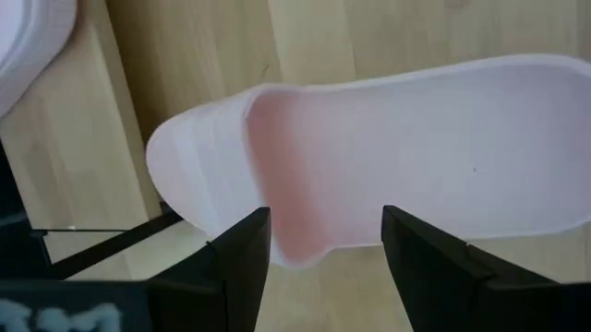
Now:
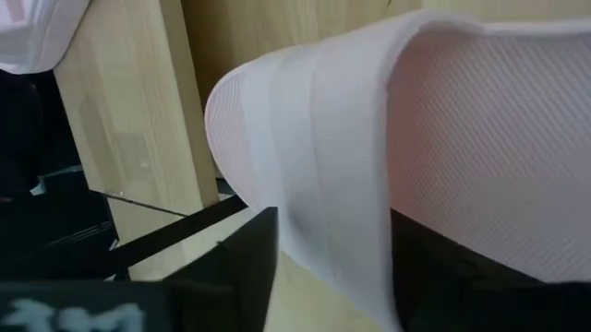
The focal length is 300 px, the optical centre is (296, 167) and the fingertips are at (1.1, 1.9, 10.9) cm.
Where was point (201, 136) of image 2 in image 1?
[144, 169]
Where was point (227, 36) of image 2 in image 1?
[160, 91]
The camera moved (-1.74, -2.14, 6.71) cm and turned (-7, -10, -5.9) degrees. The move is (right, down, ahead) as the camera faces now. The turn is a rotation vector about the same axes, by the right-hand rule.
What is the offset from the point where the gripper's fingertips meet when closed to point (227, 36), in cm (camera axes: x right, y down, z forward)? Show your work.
In image 1: (160, 91)
Lens distortion: small
Without the rotation = (160, 91) rotated by (7, 10, 5.9) degrees = (225, 45)
Parallax in y = 45 - 36 = 9 px, too small to triangulate
Estimated depth ≈ 18.5 cm
Right of the camera = (x - centre x) × depth / focal length = (227 - 296) × 18.5 / 300 = -4.3 cm
Down from the camera = (y - centre y) × depth / focal length = (36 - 167) × 18.5 / 300 = -8.1 cm
From the fingertips = (right, down, depth) - fingertips = (-4.3, -8.1, 18.5) - (1.1, 1.9, 10.9) = (-5.4, -10.0, 7.6) cm
If I closed now, would that point be between the fingertips? no
